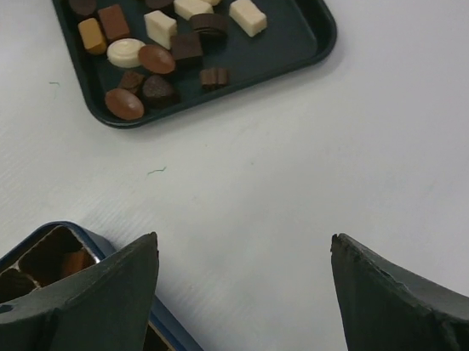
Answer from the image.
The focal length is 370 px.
### How much is the width of the white oval chocolate @ (122, 51) (millimeters)?
29 mm

### What depth does the camera see the tray @ (295, 42) at (millimeters)?
363 mm

### Tell me the distance from the camera to the white oval chocolate @ (122, 51). Answer in millimeters.
341 mm

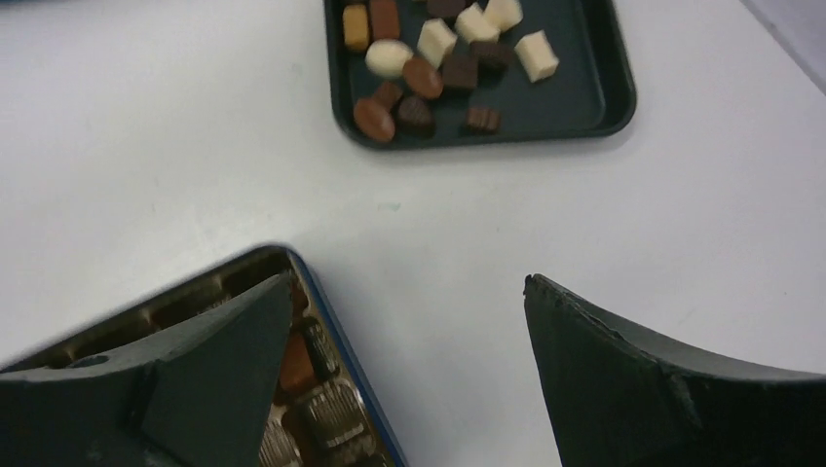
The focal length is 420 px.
### What depth does the camera see the white oval chocolate @ (388, 55) at (millimeters)?
330 mm

### Tell me the distance from the camera to the tray @ (578, 104). Answer in millimeters.
354 mm

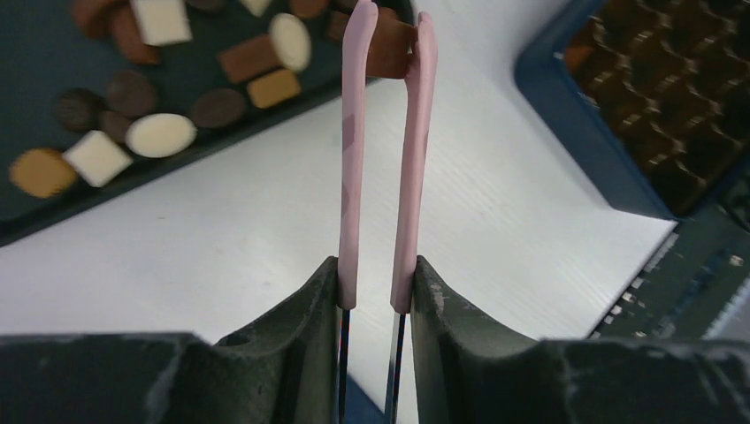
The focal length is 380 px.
### What depth does the camera see the brown bar @ (248, 59) at (millimeters)?
254 mm

### Tell me the distance from the camera to the white oval chocolate @ (160, 136). Answer in millimeters.
249 mm

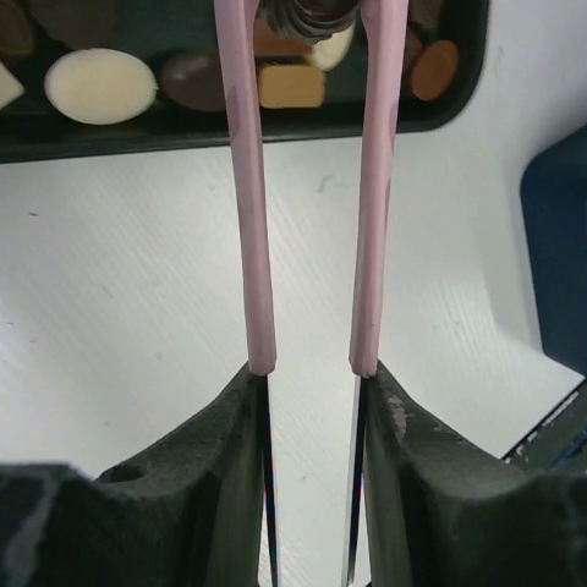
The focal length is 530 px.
### What depth does the camera see the white oval chocolate @ (102, 86) at (millimeters)?
202 mm

